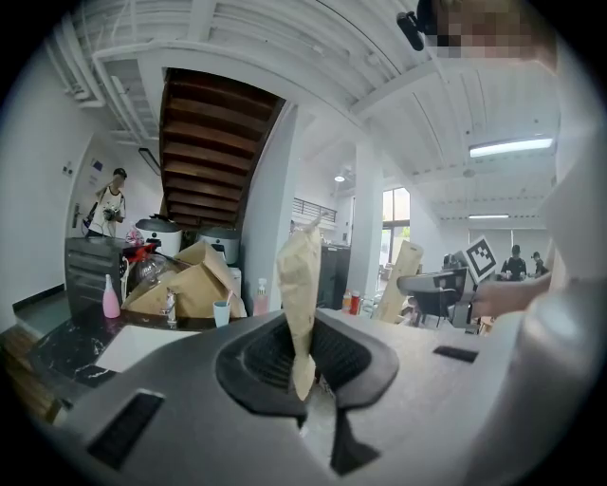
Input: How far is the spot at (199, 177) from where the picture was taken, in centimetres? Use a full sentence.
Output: The spot at (199, 177) appears at a camera distance of 174.9 centimetres.
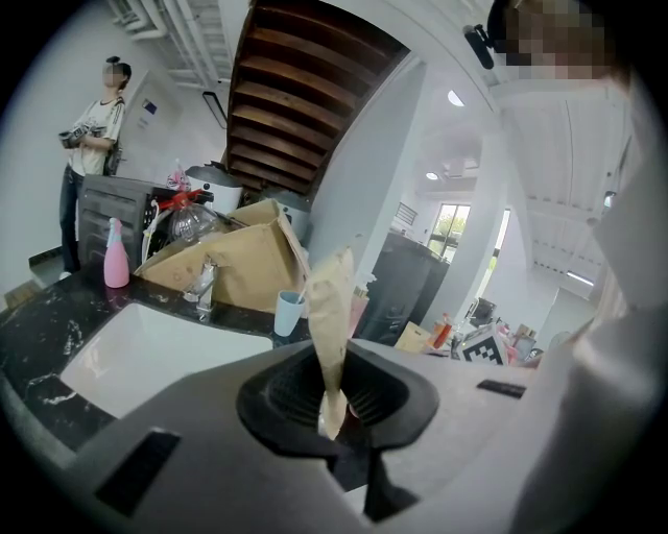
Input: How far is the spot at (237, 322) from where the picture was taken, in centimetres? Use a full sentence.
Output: The spot at (237, 322) appears at a camera distance of 41.1 centimetres.
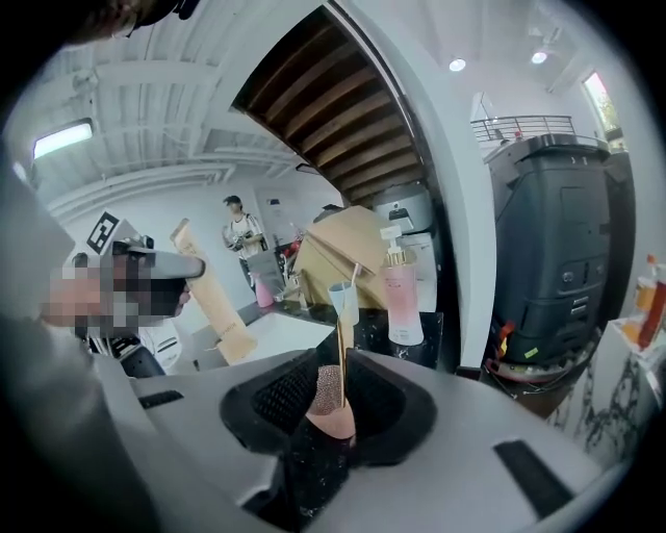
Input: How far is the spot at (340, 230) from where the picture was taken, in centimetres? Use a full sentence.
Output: The spot at (340, 230) appears at a camera distance of 54.7 centimetres.
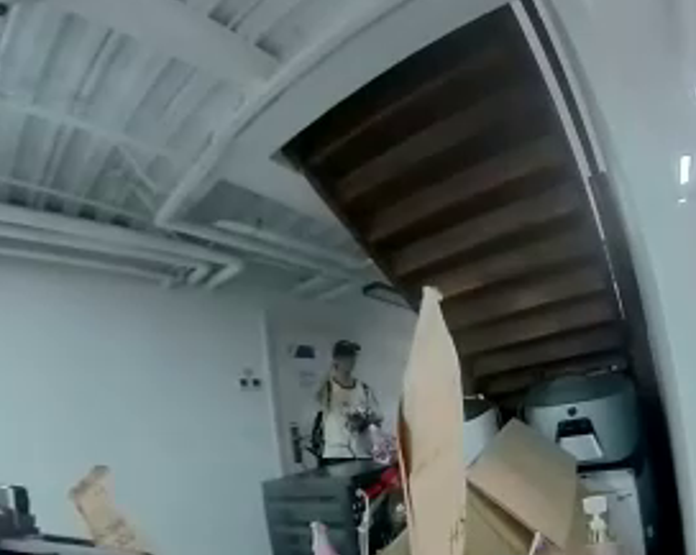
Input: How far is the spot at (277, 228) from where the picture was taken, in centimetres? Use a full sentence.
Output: The spot at (277, 228) appears at a camera distance of 304.1 centimetres.
